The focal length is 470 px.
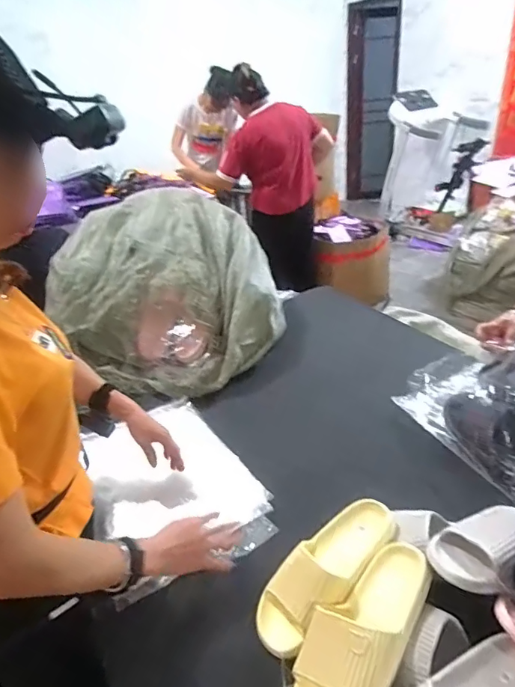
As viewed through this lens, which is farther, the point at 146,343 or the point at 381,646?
the point at 146,343

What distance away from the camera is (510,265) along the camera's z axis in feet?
8.341

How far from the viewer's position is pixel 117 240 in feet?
4.487

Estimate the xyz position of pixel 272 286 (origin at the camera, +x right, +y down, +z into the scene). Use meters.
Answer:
(0.044, -0.173, 1.412)

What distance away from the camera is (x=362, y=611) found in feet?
2.040

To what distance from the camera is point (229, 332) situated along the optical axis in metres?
1.196

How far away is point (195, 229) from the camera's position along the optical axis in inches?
53.83

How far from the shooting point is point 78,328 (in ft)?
3.962

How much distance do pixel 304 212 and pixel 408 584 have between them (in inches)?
91.55

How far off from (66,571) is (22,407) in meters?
0.205

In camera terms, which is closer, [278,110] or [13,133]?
[13,133]

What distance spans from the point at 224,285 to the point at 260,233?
4.840ft

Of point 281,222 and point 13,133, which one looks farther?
point 281,222

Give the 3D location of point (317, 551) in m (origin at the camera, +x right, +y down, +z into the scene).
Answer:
(0.091, 0.320, 0.719)

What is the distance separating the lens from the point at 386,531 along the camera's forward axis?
28.02 inches

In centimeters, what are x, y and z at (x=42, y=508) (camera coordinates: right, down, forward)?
(-30.5, 23.4, 66.3)

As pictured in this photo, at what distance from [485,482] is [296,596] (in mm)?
411

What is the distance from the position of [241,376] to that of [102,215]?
2.317 feet

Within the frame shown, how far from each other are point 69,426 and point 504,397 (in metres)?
0.761

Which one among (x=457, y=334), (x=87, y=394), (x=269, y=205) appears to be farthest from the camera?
(x=269, y=205)

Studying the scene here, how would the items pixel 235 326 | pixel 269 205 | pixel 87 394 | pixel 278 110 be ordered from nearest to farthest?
pixel 87 394, pixel 235 326, pixel 278 110, pixel 269 205

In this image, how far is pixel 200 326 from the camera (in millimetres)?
1243

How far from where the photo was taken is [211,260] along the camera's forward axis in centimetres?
129.6
